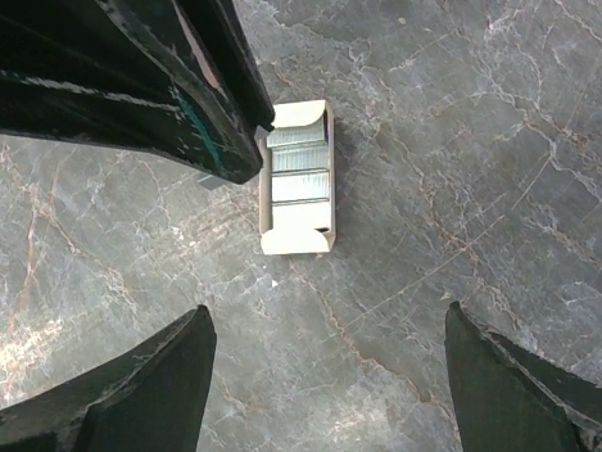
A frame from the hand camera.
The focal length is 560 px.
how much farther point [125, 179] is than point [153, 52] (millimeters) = 170
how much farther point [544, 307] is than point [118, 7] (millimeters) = 116
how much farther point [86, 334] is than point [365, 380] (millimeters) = 46
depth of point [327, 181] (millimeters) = 239
